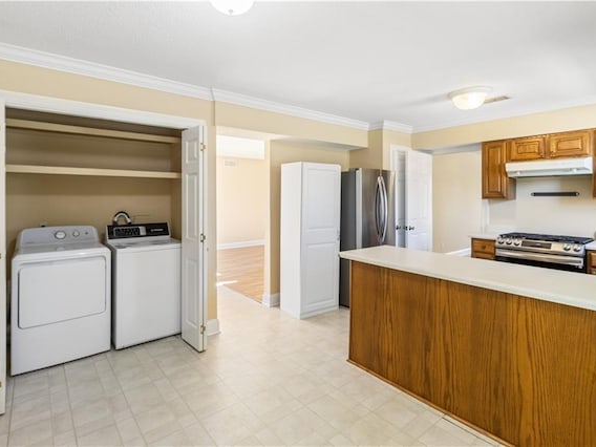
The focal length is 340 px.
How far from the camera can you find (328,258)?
4.33 meters

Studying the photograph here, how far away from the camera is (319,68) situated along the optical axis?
2.88 metres

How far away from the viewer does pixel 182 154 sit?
339 centimetres

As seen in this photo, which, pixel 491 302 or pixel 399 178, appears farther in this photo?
pixel 399 178

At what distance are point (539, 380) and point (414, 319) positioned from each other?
30.0 inches

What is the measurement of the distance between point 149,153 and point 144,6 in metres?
2.18

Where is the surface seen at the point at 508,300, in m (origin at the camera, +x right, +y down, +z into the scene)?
(1.19, 0.44, 1.99)

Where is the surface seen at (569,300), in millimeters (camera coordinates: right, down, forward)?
(1317, 375, 1711)

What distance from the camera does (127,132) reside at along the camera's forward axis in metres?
3.24

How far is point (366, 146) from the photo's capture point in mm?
5010

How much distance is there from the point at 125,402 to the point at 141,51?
2.55 m

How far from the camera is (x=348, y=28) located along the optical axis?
2.21 meters

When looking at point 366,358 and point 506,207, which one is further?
point 506,207

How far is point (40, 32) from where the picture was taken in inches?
86.0

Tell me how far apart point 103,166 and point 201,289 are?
5.94 feet

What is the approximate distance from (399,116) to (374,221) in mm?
1446

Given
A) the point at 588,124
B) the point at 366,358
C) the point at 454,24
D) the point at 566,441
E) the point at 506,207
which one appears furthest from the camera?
the point at 506,207

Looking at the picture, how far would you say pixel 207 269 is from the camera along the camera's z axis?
10.5 ft

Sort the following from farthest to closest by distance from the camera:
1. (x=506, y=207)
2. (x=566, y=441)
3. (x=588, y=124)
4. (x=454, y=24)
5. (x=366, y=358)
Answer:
(x=506, y=207) → (x=588, y=124) → (x=366, y=358) → (x=454, y=24) → (x=566, y=441)

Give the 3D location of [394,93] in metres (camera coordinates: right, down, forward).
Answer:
(0.99, -1.35, 3.58)

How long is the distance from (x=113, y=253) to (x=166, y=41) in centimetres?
195

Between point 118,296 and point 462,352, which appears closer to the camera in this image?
point 462,352

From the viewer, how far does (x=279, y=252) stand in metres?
4.65
